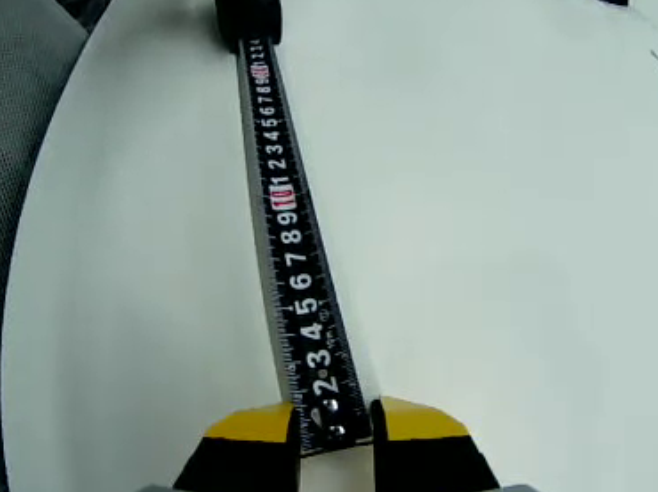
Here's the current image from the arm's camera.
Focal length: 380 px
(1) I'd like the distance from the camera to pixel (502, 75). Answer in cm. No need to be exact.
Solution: 22
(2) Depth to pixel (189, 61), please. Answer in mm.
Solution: 237
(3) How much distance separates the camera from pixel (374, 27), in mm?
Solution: 250
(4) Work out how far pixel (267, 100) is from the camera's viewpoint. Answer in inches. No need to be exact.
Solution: 8
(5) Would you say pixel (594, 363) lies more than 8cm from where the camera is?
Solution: yes
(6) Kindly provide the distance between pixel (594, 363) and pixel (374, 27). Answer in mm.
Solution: 262
